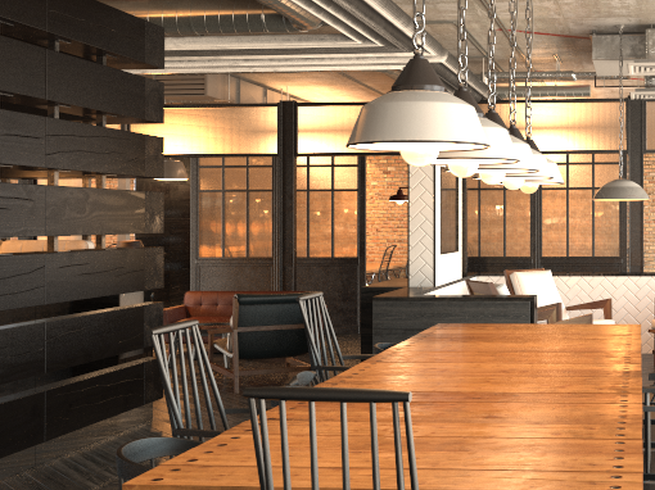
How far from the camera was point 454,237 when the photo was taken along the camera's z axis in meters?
9.81

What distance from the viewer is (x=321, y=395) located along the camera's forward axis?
2217mm

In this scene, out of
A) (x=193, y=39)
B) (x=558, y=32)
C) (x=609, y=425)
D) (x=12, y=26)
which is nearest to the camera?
(x=609, y=425)

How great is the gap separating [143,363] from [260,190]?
20.4 ft

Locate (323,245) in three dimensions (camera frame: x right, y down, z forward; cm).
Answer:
(-1, 0, 1346)

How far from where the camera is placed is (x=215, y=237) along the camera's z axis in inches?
546

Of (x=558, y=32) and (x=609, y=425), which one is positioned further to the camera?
(x=558, y=32)

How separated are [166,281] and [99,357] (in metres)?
12.3

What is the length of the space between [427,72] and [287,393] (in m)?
0.89

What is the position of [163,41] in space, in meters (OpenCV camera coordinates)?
(-1.11, -1.44, 7.87)

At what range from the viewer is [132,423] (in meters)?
7.63

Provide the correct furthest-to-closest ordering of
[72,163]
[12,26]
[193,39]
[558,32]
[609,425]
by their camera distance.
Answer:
[558,32]
[193,39]
[72,163]
[12,26]
[609,425]

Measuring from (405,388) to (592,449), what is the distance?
3.86ft

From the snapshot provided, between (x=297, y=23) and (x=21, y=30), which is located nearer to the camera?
(x=21, y=30)

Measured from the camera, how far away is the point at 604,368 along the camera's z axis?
407cm

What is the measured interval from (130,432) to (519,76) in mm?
5643

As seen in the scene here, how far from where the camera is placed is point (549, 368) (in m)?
4.12

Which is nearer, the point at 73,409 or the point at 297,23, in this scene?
the point at 73,409

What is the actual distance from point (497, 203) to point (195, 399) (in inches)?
369

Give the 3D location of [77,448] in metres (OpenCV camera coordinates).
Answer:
(-1.45, 1.22, 6.95)

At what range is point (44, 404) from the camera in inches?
256

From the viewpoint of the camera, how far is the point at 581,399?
11.1ft

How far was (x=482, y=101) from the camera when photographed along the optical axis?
1178 cm
